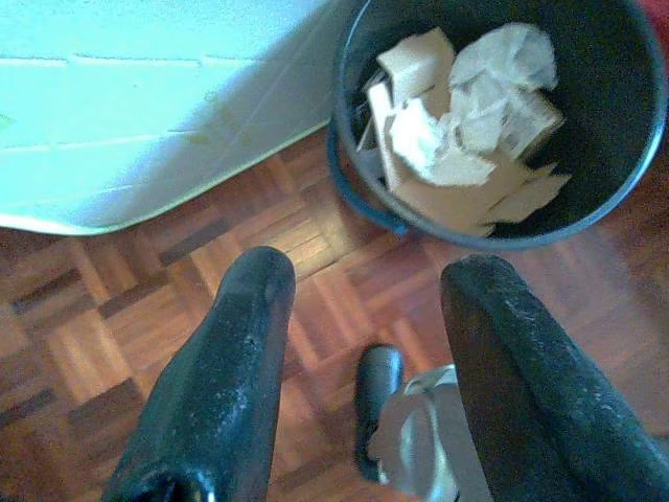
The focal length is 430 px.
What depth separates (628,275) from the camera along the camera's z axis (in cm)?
64.0

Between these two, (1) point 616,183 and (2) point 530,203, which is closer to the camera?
(1) point 616,183

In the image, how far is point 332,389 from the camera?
0.646 m

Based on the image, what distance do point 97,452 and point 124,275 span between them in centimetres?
27.8

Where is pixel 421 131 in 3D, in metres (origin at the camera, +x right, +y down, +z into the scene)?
(0.098, -0.138, 0.481)

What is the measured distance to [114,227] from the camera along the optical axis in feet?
2.045

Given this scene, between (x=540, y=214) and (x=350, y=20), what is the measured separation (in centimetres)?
27.0

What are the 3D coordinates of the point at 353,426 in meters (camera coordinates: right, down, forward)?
(0.026, 0.265, 0.638)

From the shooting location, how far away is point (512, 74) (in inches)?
18.53

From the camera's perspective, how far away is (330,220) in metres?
0.656

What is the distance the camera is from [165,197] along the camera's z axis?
24.18 inches

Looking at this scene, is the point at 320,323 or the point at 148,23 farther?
the point at 320,323

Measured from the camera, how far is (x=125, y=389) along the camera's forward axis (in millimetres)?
653

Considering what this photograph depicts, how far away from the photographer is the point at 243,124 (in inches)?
20.32

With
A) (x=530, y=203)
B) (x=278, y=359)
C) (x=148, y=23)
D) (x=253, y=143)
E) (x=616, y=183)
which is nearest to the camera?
(x=278, y=359)

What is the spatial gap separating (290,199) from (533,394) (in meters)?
0.616

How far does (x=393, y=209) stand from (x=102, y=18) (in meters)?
0.262
